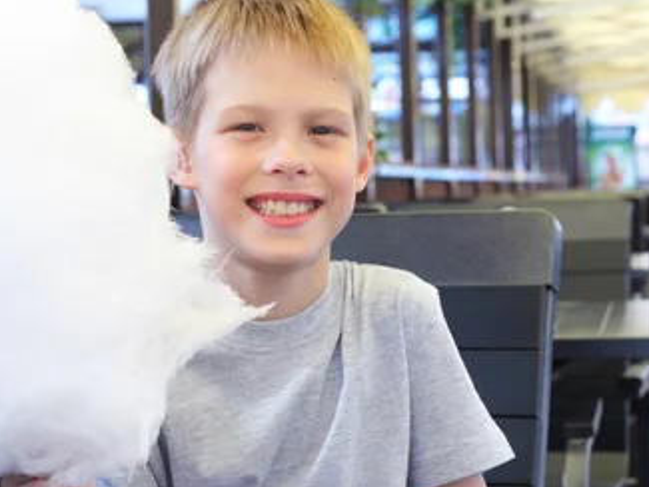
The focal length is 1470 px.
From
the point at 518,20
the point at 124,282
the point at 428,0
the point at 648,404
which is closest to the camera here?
the point at 124,282

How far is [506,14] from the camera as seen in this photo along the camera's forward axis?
13.2 metres

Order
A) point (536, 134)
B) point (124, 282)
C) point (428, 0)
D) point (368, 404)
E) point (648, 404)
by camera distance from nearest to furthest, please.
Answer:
point (124, 282) < point (368, 404) < point (648, 404) < point (428, 0) < point (536, 134)

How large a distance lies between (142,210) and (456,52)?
410 inches

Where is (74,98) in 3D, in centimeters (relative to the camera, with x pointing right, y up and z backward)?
(-18, 10, -105)

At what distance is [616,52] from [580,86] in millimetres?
5473

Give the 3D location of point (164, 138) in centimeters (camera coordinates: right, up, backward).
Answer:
(-12, 8, -111)

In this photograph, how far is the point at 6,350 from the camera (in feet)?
3.24

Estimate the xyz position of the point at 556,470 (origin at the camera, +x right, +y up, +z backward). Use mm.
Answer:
(454, -444, -2873)

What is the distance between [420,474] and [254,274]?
0.90 ft

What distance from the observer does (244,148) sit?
1485 mm

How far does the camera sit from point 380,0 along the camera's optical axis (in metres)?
8.00

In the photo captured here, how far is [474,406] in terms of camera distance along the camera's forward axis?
1569 mm

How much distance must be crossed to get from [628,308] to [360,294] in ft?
5.94

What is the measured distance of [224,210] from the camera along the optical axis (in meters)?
1.49

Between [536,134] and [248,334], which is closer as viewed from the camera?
[248,334]

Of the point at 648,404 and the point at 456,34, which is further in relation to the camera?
the point at 456,34

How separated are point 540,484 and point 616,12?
520 inches

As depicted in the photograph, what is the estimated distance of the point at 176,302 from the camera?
107cm

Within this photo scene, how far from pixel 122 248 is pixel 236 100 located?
474mm

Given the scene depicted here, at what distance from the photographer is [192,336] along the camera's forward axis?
1.08 meters

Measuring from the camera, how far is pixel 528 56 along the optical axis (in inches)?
680

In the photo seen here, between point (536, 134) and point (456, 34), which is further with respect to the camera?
point (536, 134)
